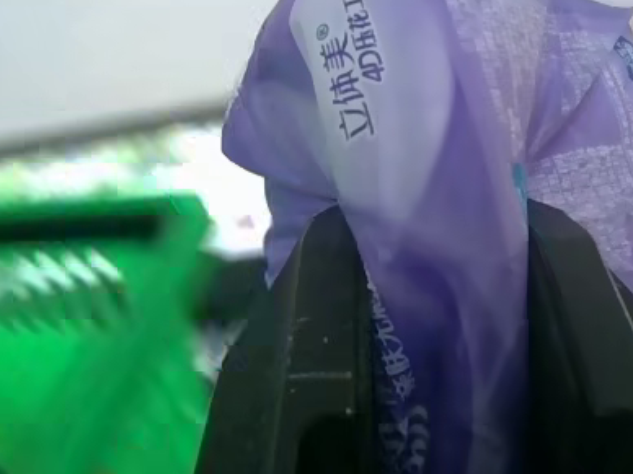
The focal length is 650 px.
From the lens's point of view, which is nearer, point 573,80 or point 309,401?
point 309,401

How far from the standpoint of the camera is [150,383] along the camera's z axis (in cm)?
22.7

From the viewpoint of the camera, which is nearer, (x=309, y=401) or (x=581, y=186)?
(x=309, y=401)

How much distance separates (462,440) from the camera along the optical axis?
67mm

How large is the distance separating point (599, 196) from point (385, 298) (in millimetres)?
54

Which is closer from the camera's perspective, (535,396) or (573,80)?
(535,396)

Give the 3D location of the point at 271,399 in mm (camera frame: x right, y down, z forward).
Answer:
(-4, 15, 61)

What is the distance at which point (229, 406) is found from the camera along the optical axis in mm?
62

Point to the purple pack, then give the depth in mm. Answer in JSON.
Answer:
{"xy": [462, 126], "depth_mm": 68}

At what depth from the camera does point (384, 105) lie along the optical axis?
2.75 inches

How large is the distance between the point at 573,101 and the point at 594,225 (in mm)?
23

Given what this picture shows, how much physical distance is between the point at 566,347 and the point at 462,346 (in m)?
0.011

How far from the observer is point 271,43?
0.097 metres

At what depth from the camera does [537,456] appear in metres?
0.066

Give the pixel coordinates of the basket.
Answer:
(38, 272)

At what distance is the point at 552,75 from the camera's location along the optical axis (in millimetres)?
109

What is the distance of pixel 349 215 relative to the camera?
72 millimetres

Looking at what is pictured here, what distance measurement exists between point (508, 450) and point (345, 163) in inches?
1.39

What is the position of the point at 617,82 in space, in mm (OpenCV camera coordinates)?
(57, -29, 115)
